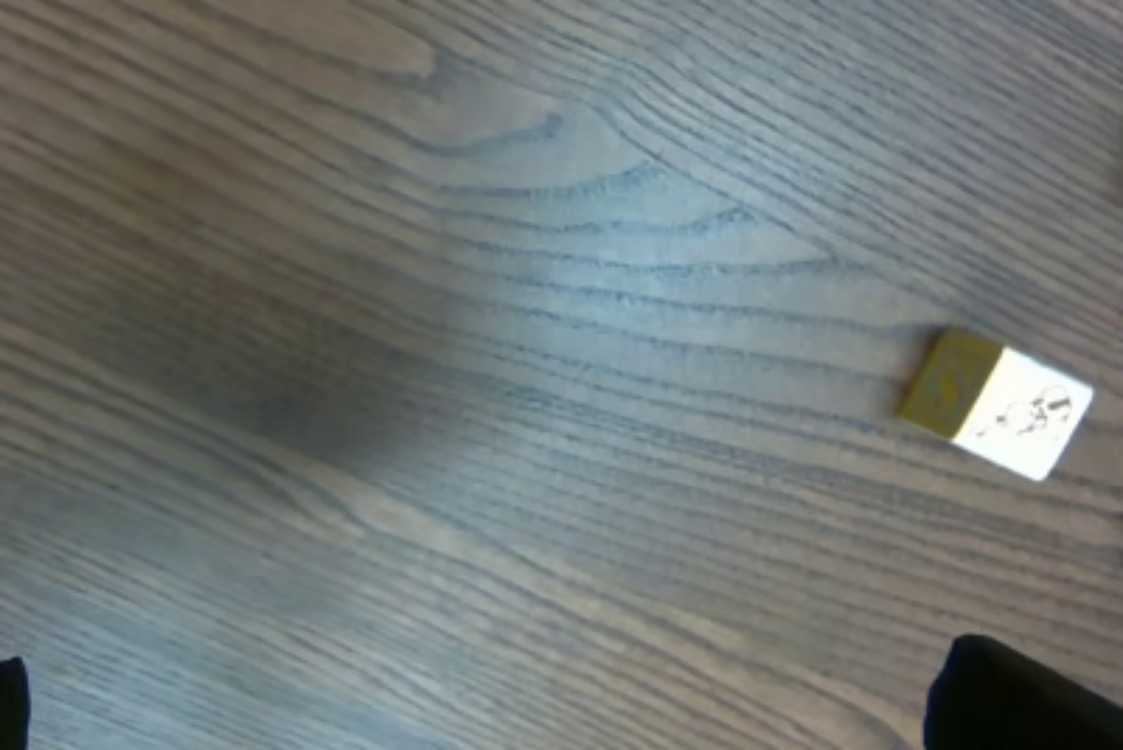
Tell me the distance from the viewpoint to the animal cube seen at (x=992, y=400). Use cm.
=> The camera is 25.0 centimeters from the animal cube seen at (x=992, y=400).
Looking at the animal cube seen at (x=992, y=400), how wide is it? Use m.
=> Looks like 0.029 meters.
